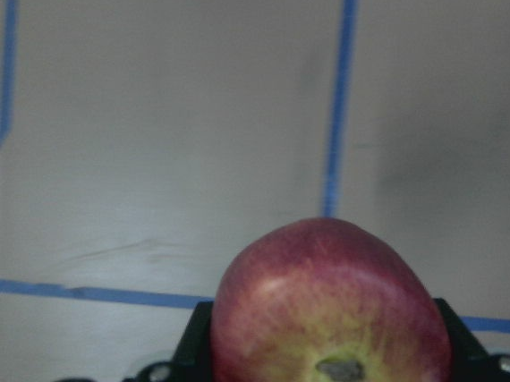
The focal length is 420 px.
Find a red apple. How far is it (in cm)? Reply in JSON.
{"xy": [318, 303], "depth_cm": 12.0}
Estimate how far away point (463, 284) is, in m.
0.29
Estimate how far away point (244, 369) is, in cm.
12.4
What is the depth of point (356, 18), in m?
0.29
